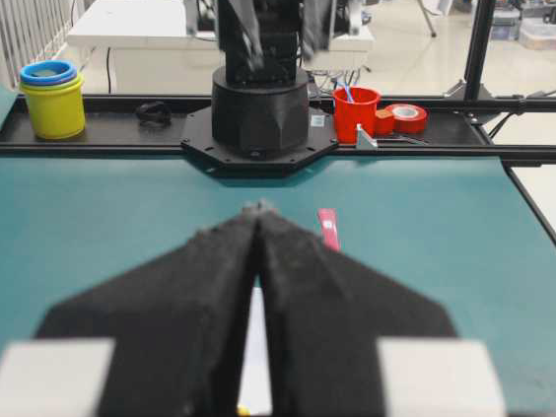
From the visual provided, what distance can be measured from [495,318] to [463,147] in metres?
0.326

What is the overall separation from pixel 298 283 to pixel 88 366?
28 millimetres

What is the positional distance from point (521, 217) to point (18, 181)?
1.923ft

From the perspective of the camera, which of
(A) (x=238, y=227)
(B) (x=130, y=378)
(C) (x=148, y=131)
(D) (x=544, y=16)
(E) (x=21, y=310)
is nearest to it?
(B) (x=130, y=378)

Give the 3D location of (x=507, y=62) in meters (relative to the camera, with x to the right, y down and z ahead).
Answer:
(1.290, -0.822, 3.563)

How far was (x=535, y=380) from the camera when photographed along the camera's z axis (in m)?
0.509

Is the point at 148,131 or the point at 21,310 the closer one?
the point at 21,310

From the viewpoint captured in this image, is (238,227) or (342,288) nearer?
(342,288)

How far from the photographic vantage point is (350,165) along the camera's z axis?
0.800 meters

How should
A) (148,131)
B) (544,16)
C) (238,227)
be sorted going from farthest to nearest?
(544,16) > (148,131) > (238,227)

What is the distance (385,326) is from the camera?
0.217 ft

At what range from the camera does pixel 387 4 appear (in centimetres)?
433.9

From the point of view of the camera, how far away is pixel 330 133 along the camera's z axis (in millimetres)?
837

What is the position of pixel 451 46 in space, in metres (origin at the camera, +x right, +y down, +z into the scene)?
(1.045, -0.972, 3.796)

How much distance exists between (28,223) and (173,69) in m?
0.868

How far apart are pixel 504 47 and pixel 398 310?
4.000 meters

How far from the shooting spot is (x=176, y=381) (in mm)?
58

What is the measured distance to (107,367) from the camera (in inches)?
2.35

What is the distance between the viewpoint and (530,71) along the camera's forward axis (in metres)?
3.481

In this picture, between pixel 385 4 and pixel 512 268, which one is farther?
pixel 385 4

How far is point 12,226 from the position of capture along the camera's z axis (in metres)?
0.663

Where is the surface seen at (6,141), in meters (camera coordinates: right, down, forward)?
(-0.361, -0.089, 0.821)

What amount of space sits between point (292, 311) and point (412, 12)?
447.4 centimetres
